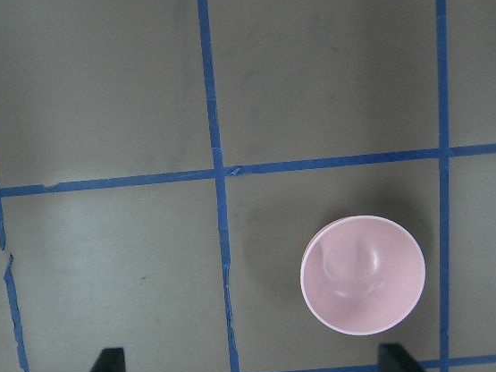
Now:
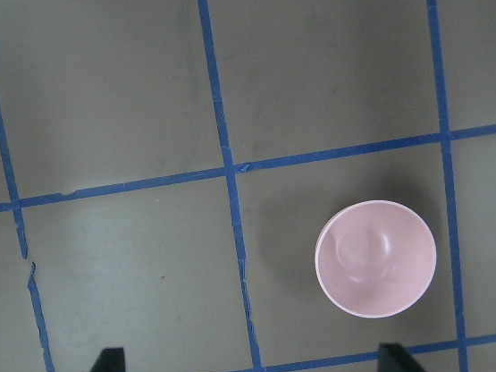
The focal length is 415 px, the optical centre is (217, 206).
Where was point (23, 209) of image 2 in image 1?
[3, 199]
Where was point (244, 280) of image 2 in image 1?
[227, 286]
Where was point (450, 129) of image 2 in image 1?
[450, 145]
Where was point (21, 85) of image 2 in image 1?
[6, 69]
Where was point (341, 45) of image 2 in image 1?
[344, 50]
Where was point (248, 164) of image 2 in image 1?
[239, 168]
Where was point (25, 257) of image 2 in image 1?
[3, 248]
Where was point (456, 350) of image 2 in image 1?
[438, 369]
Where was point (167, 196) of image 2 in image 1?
[153, 195]
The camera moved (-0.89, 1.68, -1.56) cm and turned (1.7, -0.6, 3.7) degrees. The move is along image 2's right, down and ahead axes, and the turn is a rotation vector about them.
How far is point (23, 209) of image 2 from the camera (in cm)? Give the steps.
In image 1: (3, 199)
Lens distortion: small
Without the rotation = (3, 199) rotated by (-1.7, 0.6, -3.7) degrees = (9, 225)
Parallax in y = 225 - 209 = 16 px
Pixels from centre = 225 - 206 = 19 px
Depth = (focal length * move down - pixels from centre * move ahead) / parallax = (415 * 1.68 - 19 * (-1.56)) / 16 = (697.2 - (-29.64)) / 16 = 726.84 / 16 = 45.4 cm
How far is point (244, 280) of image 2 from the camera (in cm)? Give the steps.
In image 1: (227, 286)
Lens distortion: small
Without the rotation = (227, 286) rotated by (-1.7, 0.6, -3.7) degrees = (237, 298)
Parallax in y = 298 - 280 = 18 px
Pixels from centre = 298 - 206 = 92 px
Depth = (focal length * move down - pixels from centre * move ahead) / parallax = (415 * 1.68 - 92 * (-1.56)) / 18 = (697.2 - (-143.52)) / 18 = 840.72 / 18 = 46.7 cm
